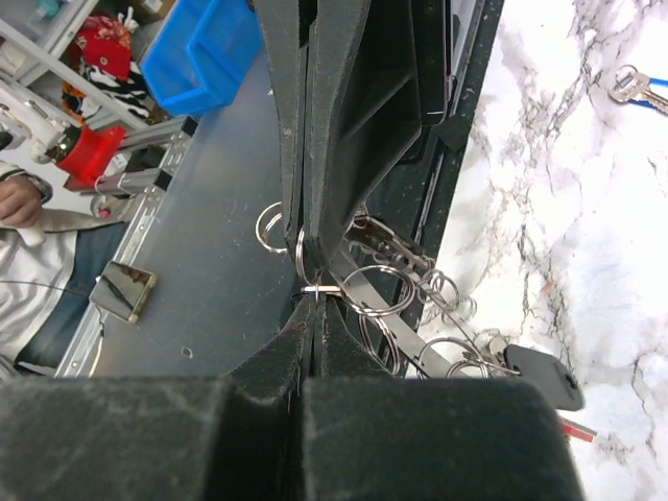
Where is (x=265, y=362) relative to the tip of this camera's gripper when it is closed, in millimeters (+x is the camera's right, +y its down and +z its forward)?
(-9, 4, -61)

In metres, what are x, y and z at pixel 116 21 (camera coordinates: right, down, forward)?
(-0.951, -0.998, 1.746)

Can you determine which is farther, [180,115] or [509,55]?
[180,115]

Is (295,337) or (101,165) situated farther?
(101,165)

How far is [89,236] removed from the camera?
0.960 metres

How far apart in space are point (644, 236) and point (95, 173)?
961 mm

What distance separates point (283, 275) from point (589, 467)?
0.316m

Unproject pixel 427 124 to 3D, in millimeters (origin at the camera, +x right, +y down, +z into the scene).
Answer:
(37, -52, 167)

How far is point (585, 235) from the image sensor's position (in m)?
0.292

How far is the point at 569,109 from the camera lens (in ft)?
1.117

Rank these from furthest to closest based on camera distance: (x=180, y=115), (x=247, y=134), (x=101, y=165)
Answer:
(x=101, y=165) > (x=180, y=115) > (x=247, y=134)

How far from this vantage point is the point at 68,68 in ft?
5.298

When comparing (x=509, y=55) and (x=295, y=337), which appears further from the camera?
(x=509, y=55)

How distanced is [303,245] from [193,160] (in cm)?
65.4

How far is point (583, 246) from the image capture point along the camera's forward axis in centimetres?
28.9

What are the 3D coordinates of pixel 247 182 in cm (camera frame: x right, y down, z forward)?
(-12.5, -9.9, 57.8)

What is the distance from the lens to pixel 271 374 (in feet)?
0.268

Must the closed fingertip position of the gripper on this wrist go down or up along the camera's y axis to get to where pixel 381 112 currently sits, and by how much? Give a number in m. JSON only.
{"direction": "up", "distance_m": 0.073}

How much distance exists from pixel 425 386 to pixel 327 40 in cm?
10.9

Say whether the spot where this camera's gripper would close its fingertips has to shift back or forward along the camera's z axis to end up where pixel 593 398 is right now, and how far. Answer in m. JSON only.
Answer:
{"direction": "forward", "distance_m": 0.100}

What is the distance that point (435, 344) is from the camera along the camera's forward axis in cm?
32.0

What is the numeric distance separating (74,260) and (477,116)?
0.921 meters

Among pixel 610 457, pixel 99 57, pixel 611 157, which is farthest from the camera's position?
pixel 99 57

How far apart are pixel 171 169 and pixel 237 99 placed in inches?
6.83

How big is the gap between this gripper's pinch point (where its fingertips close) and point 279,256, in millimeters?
330

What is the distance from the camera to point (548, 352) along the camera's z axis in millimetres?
274

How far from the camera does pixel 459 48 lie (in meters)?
0.449
